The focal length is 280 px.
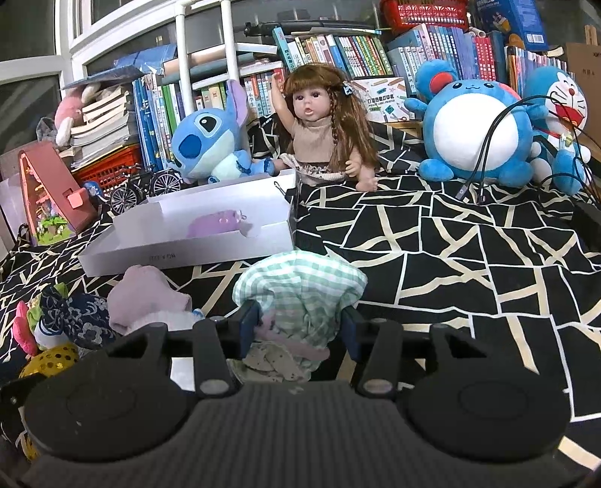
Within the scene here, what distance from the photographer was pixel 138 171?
0.556m

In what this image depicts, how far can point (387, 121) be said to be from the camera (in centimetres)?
52.7

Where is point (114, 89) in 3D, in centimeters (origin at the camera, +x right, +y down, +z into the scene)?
(-44.5, -36.5, 49.9)

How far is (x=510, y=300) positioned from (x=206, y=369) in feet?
0.754

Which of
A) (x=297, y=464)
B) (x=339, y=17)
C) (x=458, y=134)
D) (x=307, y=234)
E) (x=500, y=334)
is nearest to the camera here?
(x=297, y=464)

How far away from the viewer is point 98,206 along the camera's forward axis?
22.65 inches

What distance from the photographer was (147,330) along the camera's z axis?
0.083 m

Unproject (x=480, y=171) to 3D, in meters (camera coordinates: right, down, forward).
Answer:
(0.291, -0.108, 0.368)

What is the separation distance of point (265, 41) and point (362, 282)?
0.657 meters

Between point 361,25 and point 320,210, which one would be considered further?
point 361,25

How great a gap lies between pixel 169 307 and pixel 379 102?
1.746 feet

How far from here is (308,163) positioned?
1.630ft

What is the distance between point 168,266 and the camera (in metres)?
0.294

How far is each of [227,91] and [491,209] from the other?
1.630 ft

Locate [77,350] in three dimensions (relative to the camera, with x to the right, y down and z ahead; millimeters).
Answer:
(-196, 99, 178)

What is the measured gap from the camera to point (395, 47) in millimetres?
516

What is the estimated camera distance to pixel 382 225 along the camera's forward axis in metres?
0.324

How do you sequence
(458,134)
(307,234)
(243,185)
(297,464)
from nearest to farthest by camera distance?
(297,464), (307,234), (458,134), (243,185)

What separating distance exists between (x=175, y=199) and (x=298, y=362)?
1.481 feet

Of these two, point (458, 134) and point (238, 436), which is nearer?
point (238, 436)

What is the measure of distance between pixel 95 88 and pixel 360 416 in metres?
0.774

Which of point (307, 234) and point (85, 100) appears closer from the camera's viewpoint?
point (307, 234)

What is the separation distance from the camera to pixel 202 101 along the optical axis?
0.542 meters
